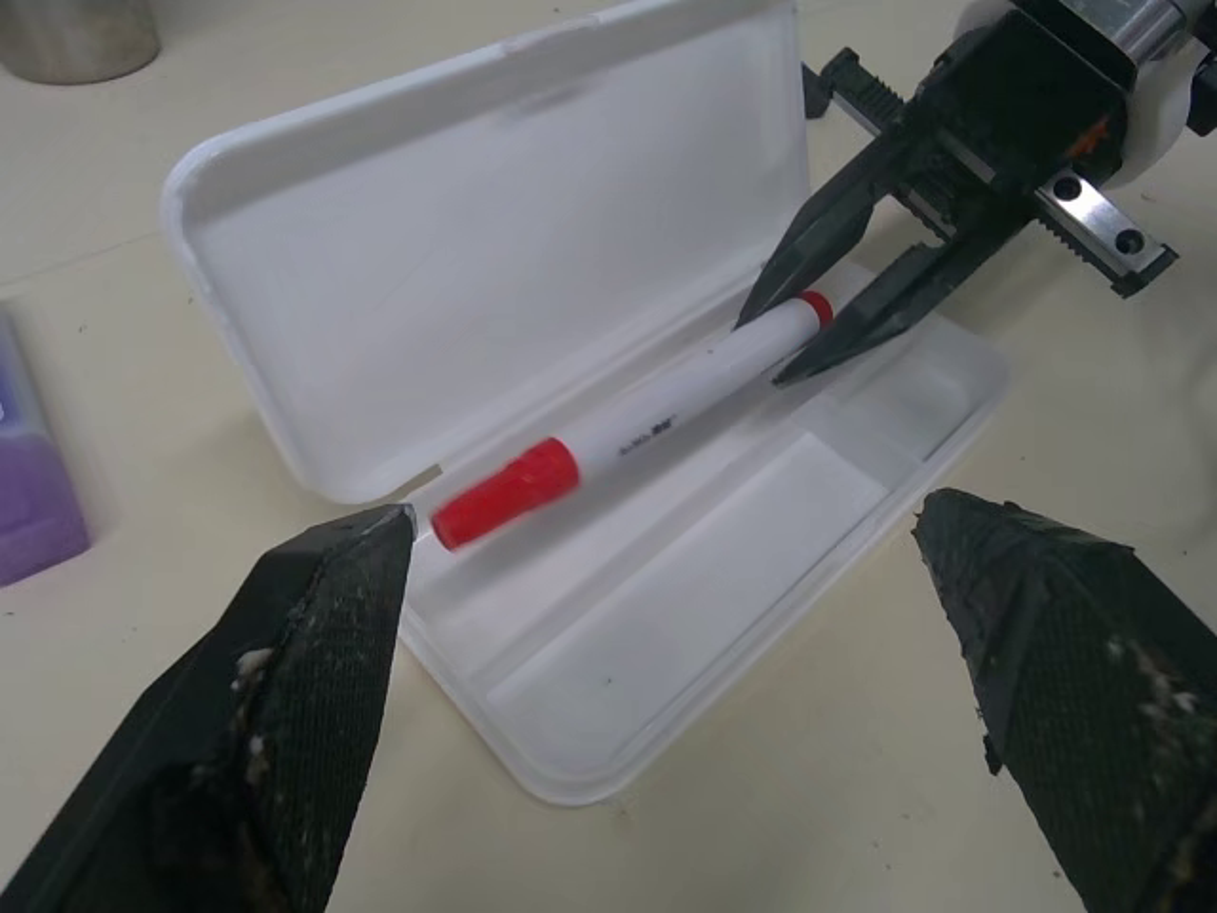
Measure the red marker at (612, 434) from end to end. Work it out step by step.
Physical size ≈ 12.8 cm
Opposite edges: (436, 536), (832, 308)
Size in the image = sqrt((832 - 436)^2 + (536 - 308)^2) = 457 px
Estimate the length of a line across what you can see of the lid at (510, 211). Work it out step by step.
Physical size ≈ 9.3 cm
Opposite edges: (460, 58), (569, 391)
Size in the image = sqrt((569 - 460)^2 + (391 - 58)^2) = 350 px
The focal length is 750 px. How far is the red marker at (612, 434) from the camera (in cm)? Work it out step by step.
Depth = focal length * physical size / size in the image = 750 * 12.8 / 457 = 21.0 cm
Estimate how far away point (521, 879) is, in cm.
15.5
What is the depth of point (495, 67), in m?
0.170
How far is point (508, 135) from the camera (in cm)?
18.2
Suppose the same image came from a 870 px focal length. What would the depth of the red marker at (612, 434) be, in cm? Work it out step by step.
Depth = focal length * physical size / size in the image = 870 * 12.8 / 457 = 24.4 cm
